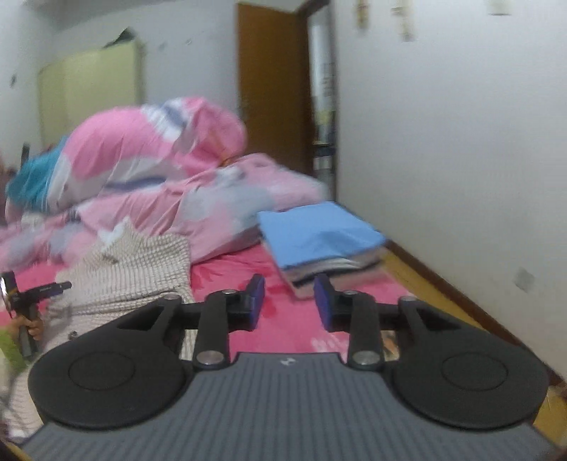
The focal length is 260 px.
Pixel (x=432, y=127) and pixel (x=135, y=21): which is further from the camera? Pixel (x=135, y=21)
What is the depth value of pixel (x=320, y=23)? 208 cm
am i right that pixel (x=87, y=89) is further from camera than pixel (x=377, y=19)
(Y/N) Y
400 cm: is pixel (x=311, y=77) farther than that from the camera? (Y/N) N
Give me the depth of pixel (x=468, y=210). 102 cm
